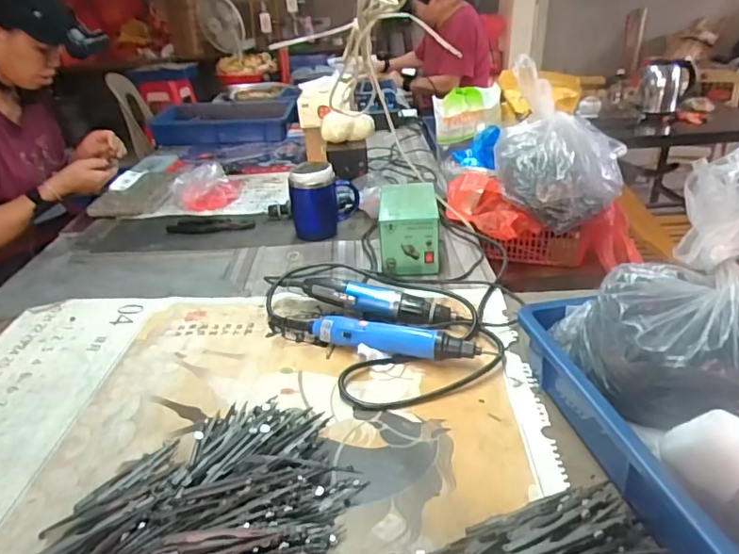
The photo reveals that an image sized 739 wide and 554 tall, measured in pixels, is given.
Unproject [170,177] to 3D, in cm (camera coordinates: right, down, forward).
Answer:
(-46.2, -23.0, 120.2)

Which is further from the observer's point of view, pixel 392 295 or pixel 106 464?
pixel 392 295

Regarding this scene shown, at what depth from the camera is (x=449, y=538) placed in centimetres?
43.6

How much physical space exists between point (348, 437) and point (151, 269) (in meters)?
0.522

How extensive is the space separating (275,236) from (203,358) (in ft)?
1.196

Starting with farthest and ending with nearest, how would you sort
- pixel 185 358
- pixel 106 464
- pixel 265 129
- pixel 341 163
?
1. pixel 265 129
2. pixel 341 163
3. pixel 185 358
4. pixel 106 464

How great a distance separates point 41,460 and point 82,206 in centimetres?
71.2

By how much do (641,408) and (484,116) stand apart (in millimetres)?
867

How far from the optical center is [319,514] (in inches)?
17.40

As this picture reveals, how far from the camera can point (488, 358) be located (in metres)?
0.623

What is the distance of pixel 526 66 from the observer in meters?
0.944

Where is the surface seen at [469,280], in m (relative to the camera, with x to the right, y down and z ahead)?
(0.150, 0.005, 0.796)

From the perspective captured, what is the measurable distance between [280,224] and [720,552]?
0.831 meters

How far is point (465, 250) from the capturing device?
2.882 feet

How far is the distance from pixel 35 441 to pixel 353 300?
0.391 meters

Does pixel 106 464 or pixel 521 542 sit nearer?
pixel 521 542

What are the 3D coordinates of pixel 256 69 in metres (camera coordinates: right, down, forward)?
(-0.480, -0.884, 2.220)

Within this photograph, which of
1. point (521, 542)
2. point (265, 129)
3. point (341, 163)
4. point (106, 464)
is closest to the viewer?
point (521, 542)

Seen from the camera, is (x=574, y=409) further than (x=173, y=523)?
Yes

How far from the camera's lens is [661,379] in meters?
0.419

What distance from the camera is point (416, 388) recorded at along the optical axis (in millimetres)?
596

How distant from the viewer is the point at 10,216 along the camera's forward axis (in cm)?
106.1

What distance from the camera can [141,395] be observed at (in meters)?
0.598
